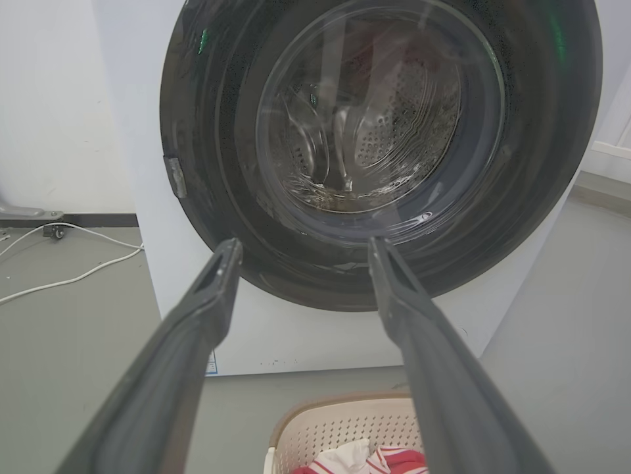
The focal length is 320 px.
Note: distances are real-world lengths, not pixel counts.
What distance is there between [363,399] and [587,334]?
0.69 metres

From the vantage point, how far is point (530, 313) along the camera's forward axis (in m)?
0.85

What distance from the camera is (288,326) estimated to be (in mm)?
565

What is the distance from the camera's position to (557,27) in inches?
12.37

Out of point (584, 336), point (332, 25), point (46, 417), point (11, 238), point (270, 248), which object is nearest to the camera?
point (332, 25)

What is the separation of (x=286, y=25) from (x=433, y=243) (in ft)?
1.12

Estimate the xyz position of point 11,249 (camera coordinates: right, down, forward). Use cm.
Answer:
(-94.7, 4.1, 96.4)

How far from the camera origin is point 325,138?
0.43 meters

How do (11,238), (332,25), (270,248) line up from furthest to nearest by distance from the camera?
(11,238) → (270,248) → (332,25)

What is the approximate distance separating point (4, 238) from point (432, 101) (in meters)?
1.32

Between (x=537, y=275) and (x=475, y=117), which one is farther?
(x=537, y=275)

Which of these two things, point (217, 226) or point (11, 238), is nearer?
point (217, 226)

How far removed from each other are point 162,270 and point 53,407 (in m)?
0.40

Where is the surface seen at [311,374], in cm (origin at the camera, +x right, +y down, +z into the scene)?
(-0.7, 28.2, 67.1)

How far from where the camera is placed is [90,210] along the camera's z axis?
41.88 inches

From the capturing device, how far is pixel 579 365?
72.0 cm

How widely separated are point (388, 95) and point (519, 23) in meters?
0.15

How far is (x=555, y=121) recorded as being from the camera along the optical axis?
1.228 ft

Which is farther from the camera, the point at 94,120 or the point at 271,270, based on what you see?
the point at 94,120

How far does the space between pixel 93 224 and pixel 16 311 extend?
15.39 inches

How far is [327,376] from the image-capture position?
2.199 feet

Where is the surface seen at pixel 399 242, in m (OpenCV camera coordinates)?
(0.124, 0.008, 0.477)

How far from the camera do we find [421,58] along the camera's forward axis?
1.221 ft
